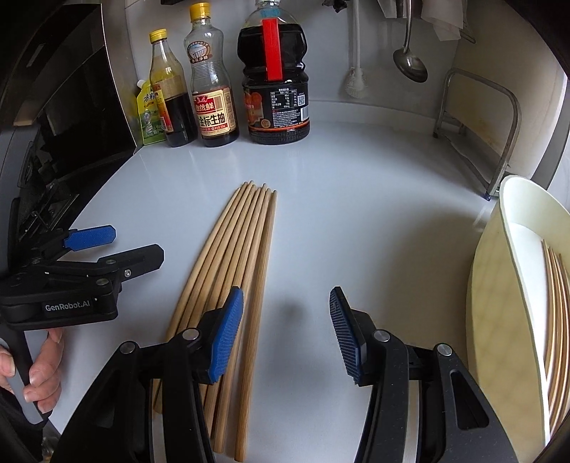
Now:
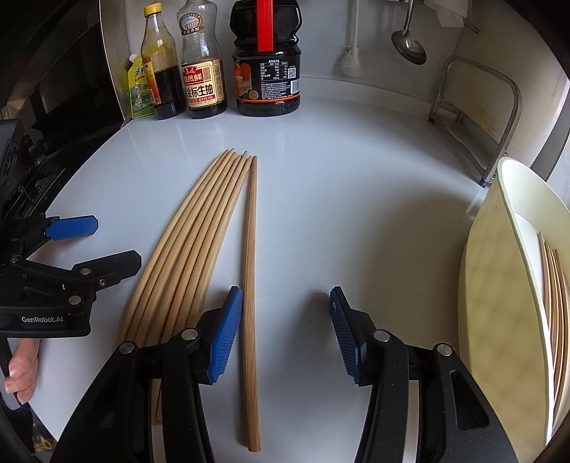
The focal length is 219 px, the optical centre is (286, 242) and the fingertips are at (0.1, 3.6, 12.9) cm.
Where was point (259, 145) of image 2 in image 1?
[276, 175]
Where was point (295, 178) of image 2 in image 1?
[312, 208]
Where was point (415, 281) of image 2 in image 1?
[425, 297]
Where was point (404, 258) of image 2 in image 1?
[415, 277]
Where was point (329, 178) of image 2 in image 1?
[344, 206]
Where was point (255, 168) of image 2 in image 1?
[274, 200]
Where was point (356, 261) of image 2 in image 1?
[370, 282]
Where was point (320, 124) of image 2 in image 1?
[332, 149]
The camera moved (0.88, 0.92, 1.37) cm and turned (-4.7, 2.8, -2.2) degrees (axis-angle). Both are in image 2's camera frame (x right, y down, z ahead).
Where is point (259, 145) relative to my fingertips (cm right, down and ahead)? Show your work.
In image 1: (276, 175)
Lens distortion: small
Corrected for the turn = (276, 175) rotated by (4.7, -2.8, 2.2) degrees = (268, 154)
Shift in x = 268 - 259 = 9 px, too small to triangulate
Depth ≈ 23.3 cm
Right of the camera ≈ -3.0 cm
Down from the camera ≈ -11.1 cm
From the fingertips = (right, down, depth) - fingertips = (-3.0, -11.1, 23.3) - (0.1, 3.6, 12.9) = (-3.1, -14.7, 10.4) cm
Is that point where the fingertips would close? no
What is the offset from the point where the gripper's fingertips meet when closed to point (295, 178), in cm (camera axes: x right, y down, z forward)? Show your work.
In image 1: (312, 208)
Lens distortion: too large to triangulate
Depth ≈ 19.6 cm
Right of the camera ≈ 0.8 cm
Down from the camera ≈ -5.9 cm
From the fingertips = (right, down, depth) - fingertips = (0.8, -5.9, 19.6) - (0.1, 3.6, 12.9) = (0.7, -9.5, 6.7) cm
Is that point where the fingertips would close? no
